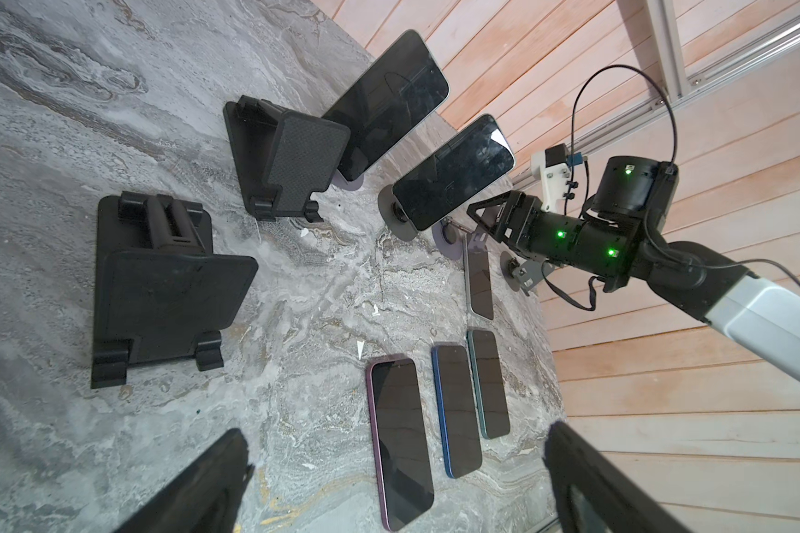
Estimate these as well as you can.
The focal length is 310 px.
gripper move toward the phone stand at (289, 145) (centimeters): left 8.6, up 5.5, forward 21.3
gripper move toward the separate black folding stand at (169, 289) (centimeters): left 12.1, up 0.1, forward 8.5
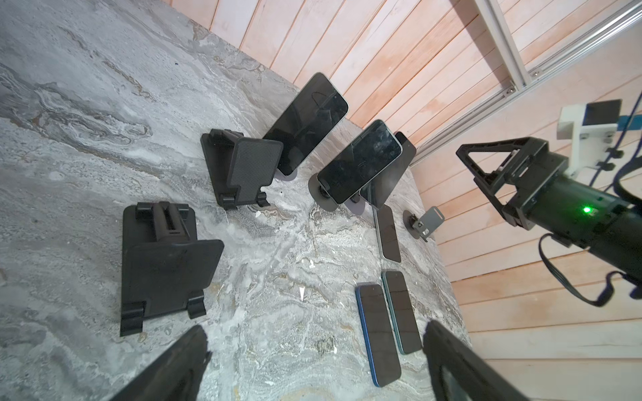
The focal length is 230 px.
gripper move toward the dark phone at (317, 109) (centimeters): right 0.9, up 5.8, forward 30.7
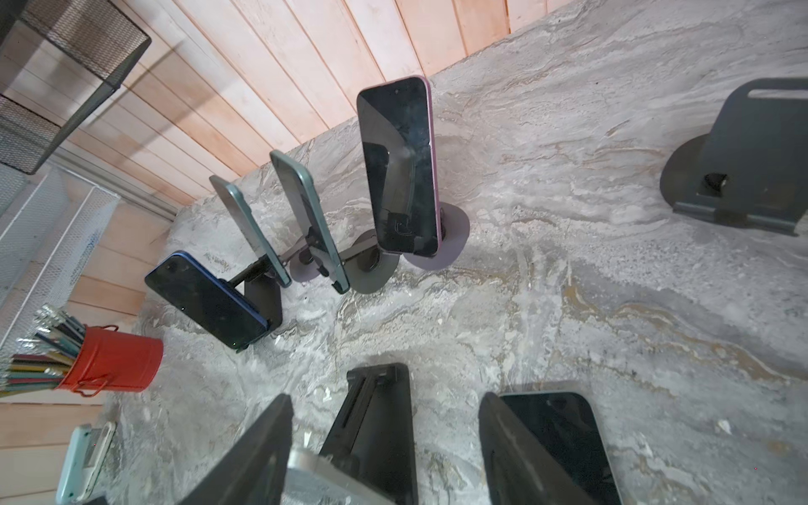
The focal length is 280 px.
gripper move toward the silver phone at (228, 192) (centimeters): left 16.1, up 0.1, forward 23.4
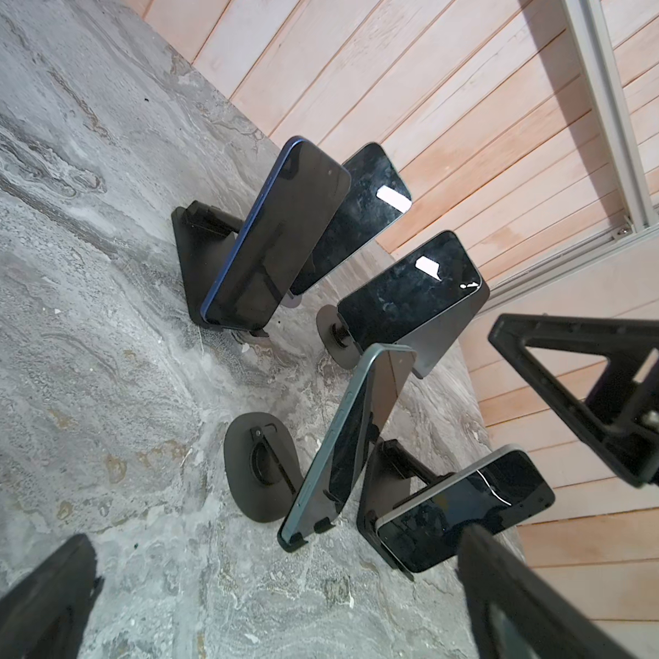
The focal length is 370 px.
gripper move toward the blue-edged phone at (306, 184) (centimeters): right 2.5, up 6.2, forward 22.3
